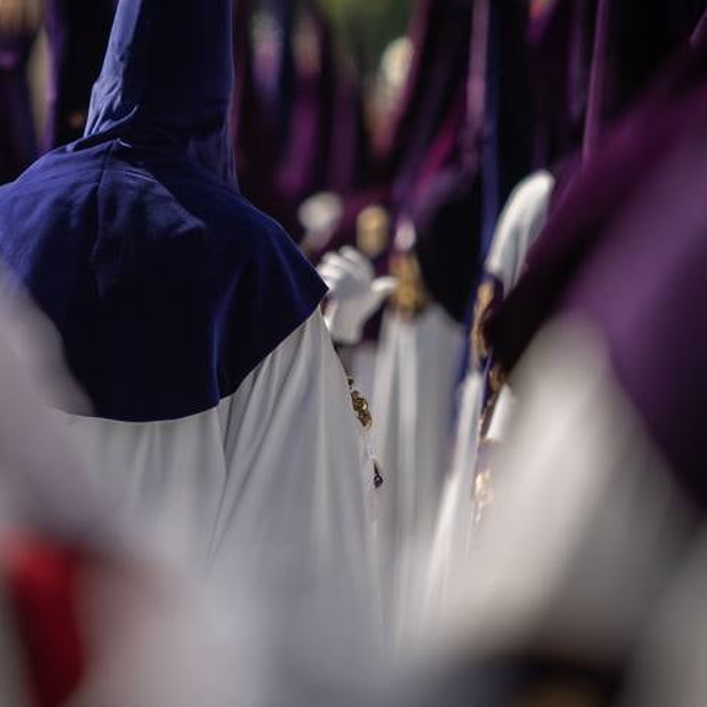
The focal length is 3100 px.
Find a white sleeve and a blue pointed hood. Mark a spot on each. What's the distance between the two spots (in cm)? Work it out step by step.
White sleeve: pixel (302, 496), depth ≈ 449.4 cm
Blue pointed hood: pixel (157, 155), depth ≈ 459.1 cm
Gap across the image ≈ 53.7 cm
Depth gap = 459.1 - 449.4 = 9.7 cm
Distance = √(gap across the image² + depth gap²) = √(53.7² + 9.7²) = 54.6 cm
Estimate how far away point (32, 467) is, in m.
2.94
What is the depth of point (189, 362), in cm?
451.4
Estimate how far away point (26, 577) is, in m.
2.85
